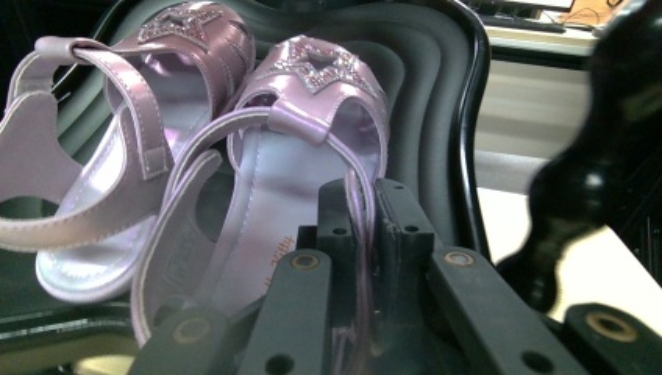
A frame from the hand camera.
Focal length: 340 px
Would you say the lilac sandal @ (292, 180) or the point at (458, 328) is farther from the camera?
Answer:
I'd go with the lilac sandal @ (292, 180).
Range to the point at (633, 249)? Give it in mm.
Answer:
It's roughly 1093 mm from the lens.
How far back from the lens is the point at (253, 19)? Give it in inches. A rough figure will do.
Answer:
I'd say 10 in.
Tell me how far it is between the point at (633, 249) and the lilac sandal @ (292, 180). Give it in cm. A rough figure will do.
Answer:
Looks like 139 cm.
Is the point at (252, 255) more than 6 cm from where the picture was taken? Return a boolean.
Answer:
true
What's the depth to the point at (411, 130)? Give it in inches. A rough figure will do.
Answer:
Looks like 8 in.
